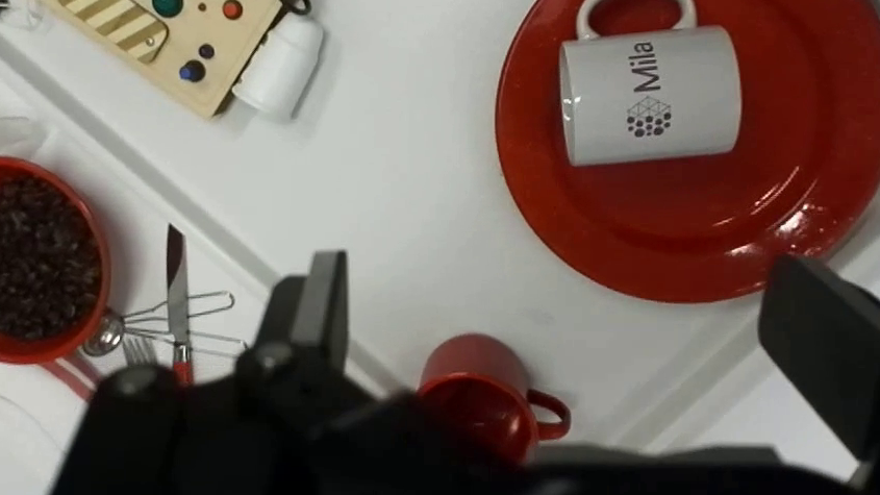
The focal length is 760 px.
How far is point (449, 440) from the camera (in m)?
0.091
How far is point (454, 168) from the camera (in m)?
0.558
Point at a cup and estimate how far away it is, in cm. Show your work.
Location: (650, 83)
Endpoints: (559, 76), (736, 59)
Span in pixels = √((736 - 559)² + (76 - 59)²) = 178 px
Physical span ≈ 10.2 cm
Depth = focal length · physical span / span in pixels = 760 · 10.2 / 178 = 43.6 cm
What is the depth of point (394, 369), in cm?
59.4
